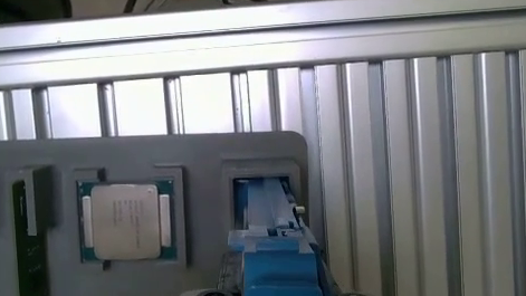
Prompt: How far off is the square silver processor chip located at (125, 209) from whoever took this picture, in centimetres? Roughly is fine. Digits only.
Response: 24

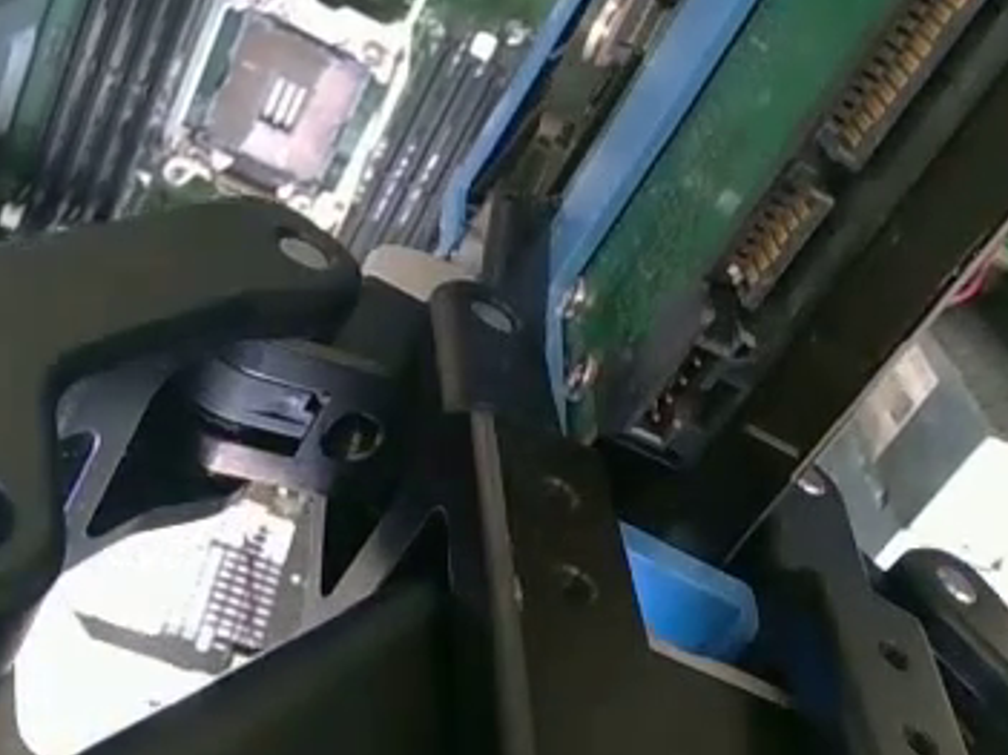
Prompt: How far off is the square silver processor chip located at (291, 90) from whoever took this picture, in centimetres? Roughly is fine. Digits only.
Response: 44

